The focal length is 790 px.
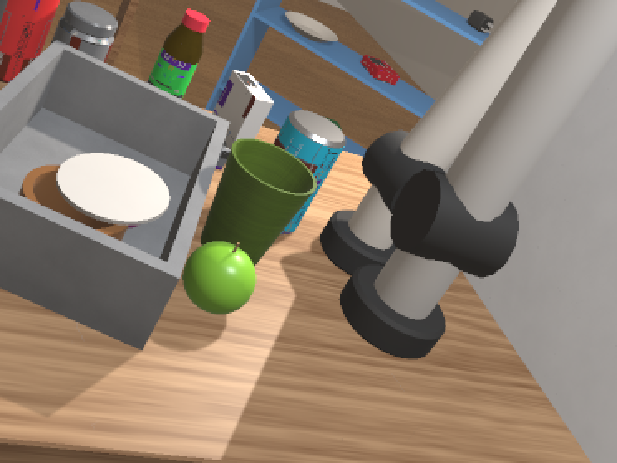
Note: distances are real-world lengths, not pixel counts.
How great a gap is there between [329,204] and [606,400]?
360mm

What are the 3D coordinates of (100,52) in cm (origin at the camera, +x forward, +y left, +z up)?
(81.4, 22.2, 19.0)

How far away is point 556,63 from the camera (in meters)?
0.648

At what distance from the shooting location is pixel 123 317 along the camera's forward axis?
23.18 inches

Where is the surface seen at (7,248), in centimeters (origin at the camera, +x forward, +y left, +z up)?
(56.1, 22.1, -1.3)

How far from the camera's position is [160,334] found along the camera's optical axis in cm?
62.8

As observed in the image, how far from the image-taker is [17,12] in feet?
2.535

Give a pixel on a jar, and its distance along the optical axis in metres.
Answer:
[29, 9], 0.773 metres

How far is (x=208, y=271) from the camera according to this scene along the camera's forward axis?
64.7 centimetres

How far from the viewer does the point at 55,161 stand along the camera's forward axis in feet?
2.437

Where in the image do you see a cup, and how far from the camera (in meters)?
(256, 201), 0.702 meters

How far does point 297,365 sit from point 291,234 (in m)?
0.207

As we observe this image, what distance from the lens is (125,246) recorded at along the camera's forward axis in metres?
0.568

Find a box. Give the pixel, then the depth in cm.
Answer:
[242,107], 89.9 cm

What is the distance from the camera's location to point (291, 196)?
2.301ft
